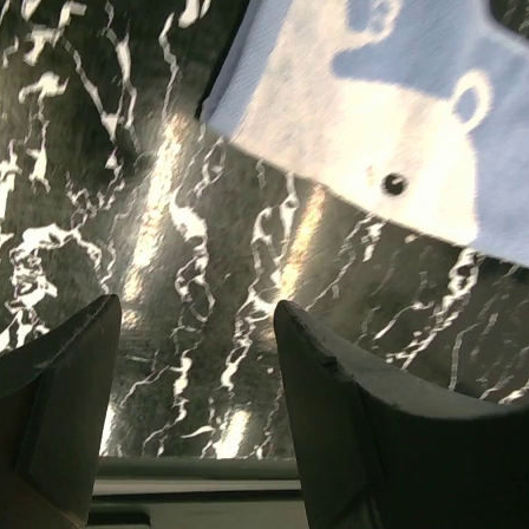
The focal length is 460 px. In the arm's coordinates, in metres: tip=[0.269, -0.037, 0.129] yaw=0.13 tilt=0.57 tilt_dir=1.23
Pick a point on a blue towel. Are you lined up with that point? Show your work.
Blue towel: pixel (371, 79)
Spot straight below the gripper: (141, 210)
Offset right in the picture ≈ 0.132 m
Offset up in the picture ≈ 0.070 m
Picture right, in the arm's axes = (cos(yaw), sin(yaw)) = (cos(0.13), sin(0.13)) = (0.992, 0.130)
Picture up, in the arm's axes = (-sin(yaw), cos(yaw)) = (-0.130, 0.992)
Move = offset right × picture right + offset up × picture up = 0.132 × (0.992, 0.130) + 0.070 × (-0.130, 0.992) = (0.122, 0.087) m
Goal = tip + move = (0.269, -0.037) + (0.122, 0.087) = (0.391, 0.050) m
Length of the move = √(0.122² + 0.087²) = 0.150 m
Lined up (within 0.02 m)? 0.150 ≥ 0.02, so no
